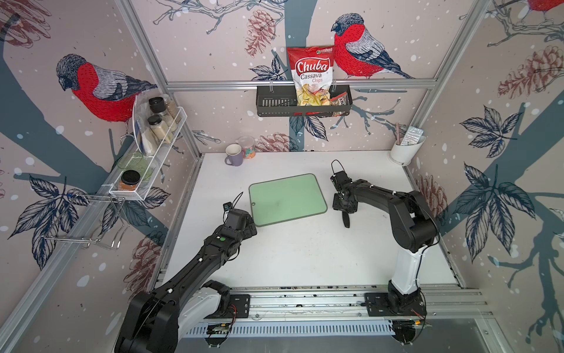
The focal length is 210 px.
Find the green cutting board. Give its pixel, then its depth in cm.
(286, 199), 101.9 cm
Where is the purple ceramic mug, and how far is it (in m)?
(234, 151), 1.136 m
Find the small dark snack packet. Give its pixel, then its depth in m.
(342, 99), 0.870 m
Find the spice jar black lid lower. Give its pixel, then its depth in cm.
(157, 125), 76.5 cm
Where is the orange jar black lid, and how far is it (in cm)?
(129, 180), 60.2 cm
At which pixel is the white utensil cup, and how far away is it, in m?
(402, 155), 1.110 m
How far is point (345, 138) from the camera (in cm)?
123.2
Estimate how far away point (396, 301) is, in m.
0.652
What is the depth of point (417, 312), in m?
0.724
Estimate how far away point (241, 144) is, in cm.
114.3
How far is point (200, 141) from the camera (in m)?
1.214
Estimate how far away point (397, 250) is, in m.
0.594
